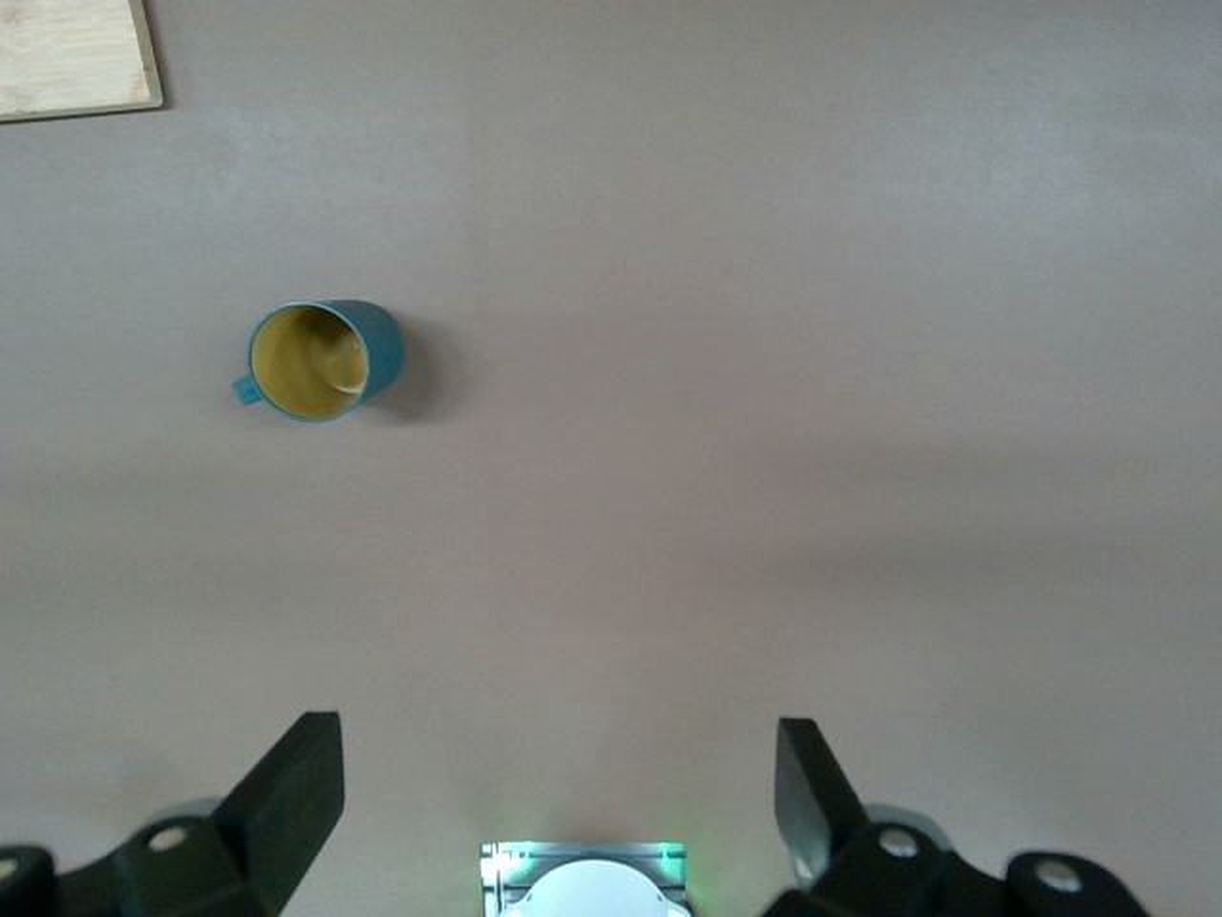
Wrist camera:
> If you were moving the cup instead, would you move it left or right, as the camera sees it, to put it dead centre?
right
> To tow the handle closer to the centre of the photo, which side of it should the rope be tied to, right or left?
right
